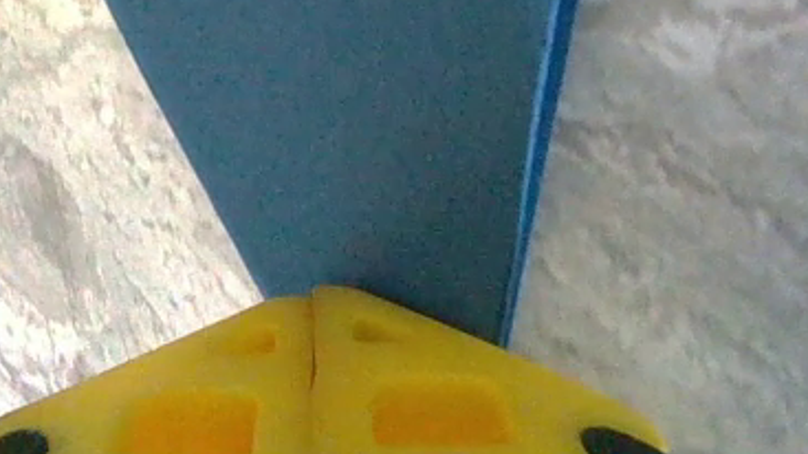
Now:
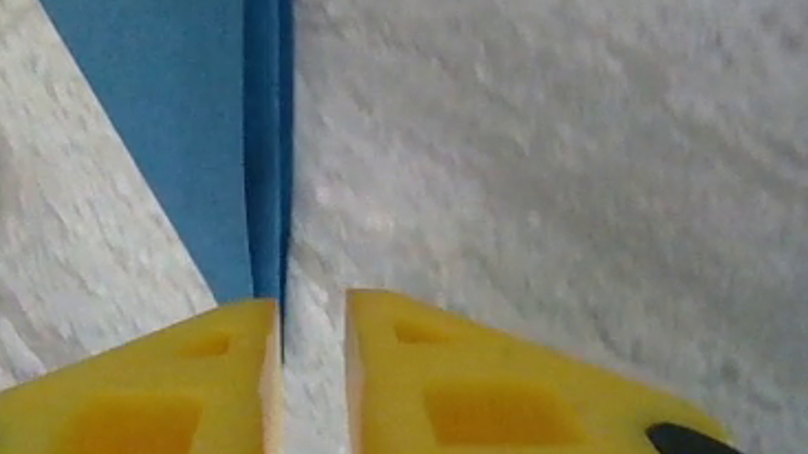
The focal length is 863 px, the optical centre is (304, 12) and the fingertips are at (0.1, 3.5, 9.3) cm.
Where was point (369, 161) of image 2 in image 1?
[629, 341]
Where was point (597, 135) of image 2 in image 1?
out of view
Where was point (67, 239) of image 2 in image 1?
[161, 331]
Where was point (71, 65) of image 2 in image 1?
[155, 119]
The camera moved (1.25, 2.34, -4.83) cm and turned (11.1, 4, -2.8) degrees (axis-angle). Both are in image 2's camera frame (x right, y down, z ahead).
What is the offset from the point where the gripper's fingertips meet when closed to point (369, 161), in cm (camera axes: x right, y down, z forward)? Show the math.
Same point in image 1: (629, 341)
Lens distortion: small
With the camera's turn undone = (629, 341) rotated by (-11.1, -4, 2.8) degrees = (569, 555)
Parallax in y = 555 - 161 = 394 px
Pixels from centre = 555 - 12 = 543 px
Depth = (focal length * move down - pixels from centre * move ahead) / parallax = (863 * 2.34 - 543 * (-4.83)) / 394 = (2019.42 - (-2622.69)) / 394 = 4642.11 / 394 = 11.8 cm
Right of the camera = (x - centre x) * depth / focal length = (369 - 304) * 11.8 / 863 = 0.9 cm
Down from the camera = (y - centre y) * depth / focal length = (161 - 12) * 11.8 / 863 = 2.0 cm
Offset = (right, down, depth) - fingertips = (0.9, 2.0, 11.8) - (0.1, 3.5, 9.3) = (0.8, -1.5, 2.5) cm
Between the fingers? no
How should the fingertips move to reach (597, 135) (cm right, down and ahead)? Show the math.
Same point in image 1: out of view, so can't triangulate
Depth by eye ≈ 9.9 cm
Right of the camera = (x - centre x) * depth / focal length = (597 - 304) * 9.9 / 863 = 3.4 cm
Down from the camera = (y - centre y) * depth / focal length = (135 - 12) * 9.9 / 863 = 1.4 cm
Offset = (right, down, depth) - fingertips = (3.4, 1.4, 9.9) - (0.1, 3.5, 9.3) = (3.3, -2.1, 0.6) cm
Between the fingers? maybe
